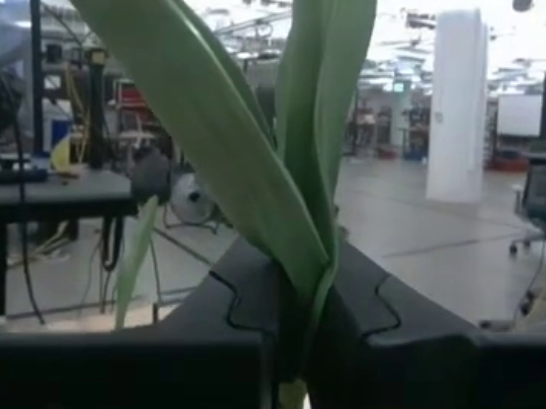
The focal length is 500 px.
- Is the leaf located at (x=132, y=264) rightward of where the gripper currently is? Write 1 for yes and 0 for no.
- 0
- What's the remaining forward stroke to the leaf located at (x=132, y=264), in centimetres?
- 23.0 centimetres.
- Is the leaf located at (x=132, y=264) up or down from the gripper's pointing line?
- Down.
